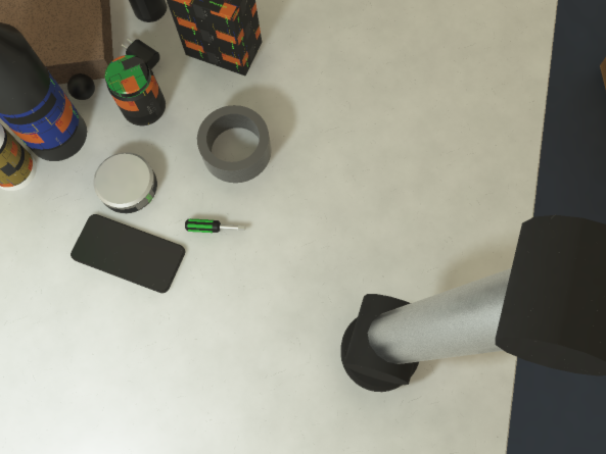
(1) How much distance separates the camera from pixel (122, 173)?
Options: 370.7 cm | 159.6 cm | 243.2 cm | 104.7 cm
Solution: 104.7 cm
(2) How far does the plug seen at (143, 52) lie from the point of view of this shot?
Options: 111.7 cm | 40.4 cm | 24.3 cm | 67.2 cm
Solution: 111.7 cm
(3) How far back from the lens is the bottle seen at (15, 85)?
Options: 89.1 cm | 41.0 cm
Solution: 89.1 cm
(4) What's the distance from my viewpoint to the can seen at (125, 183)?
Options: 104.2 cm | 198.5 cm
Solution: 104.2 cm
